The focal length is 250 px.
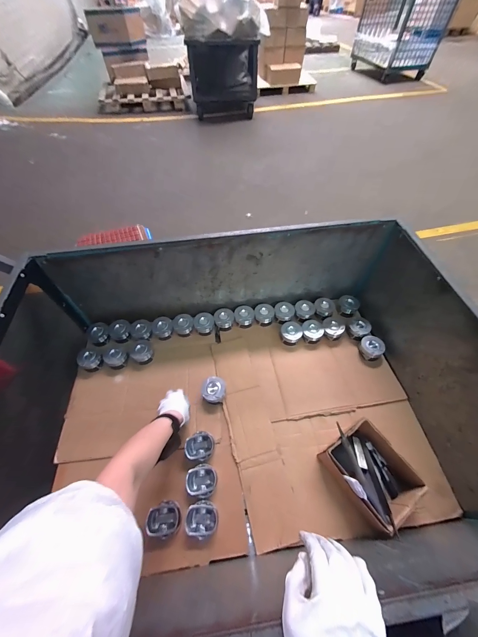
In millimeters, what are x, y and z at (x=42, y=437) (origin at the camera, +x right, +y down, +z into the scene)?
(-664, 404, 859)

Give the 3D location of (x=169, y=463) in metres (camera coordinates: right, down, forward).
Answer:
(-0.185, 0.389, 0.680)

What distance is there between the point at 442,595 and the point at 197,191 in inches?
89.55

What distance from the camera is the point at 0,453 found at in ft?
2.67

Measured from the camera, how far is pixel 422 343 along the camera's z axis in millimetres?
712

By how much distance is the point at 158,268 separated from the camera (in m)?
0.79

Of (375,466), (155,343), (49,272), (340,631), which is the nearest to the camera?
(340,631)

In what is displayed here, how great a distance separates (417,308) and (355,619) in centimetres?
68.5

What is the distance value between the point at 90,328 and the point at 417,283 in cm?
105.2

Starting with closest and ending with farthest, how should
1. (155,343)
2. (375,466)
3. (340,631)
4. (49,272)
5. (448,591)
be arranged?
(340,631) → (448,591) → (375,466) → (49,272) → (155,343)

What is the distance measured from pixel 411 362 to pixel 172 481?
2.484 feet

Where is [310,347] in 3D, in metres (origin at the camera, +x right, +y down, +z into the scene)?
(0.254, 0.103, 0.900)

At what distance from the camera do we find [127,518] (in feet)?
0.91

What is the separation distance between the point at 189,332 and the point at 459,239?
6.769 ft

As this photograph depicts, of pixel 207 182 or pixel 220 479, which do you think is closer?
pixel 220 479

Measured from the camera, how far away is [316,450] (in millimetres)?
699

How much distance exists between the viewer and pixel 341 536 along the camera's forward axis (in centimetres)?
59.6

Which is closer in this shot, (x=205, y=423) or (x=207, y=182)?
(x=205, y=423)

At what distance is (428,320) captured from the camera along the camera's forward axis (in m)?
0.69

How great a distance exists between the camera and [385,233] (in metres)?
0.77

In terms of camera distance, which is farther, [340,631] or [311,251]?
[311,251]

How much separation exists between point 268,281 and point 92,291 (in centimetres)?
58.0

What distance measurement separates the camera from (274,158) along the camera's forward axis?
216.6 cm
